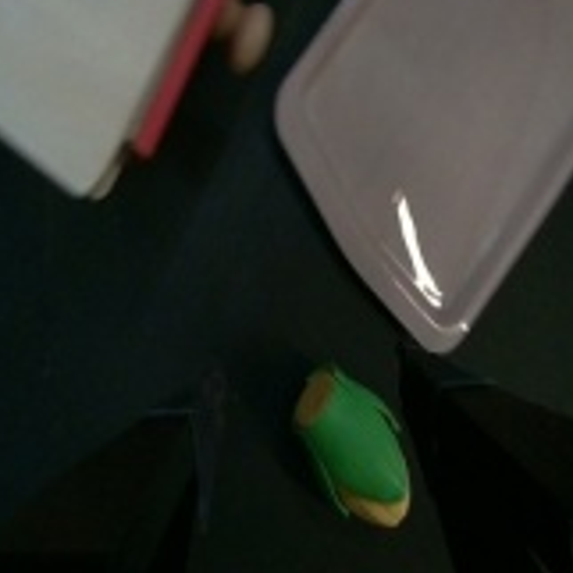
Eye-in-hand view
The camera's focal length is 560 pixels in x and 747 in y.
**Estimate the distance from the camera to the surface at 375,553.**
311 millimetres.

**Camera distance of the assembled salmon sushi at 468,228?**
Not in view.

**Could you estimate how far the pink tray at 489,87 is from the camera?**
303 millimetres.

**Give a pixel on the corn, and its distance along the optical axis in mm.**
350,450, 269 millimetres

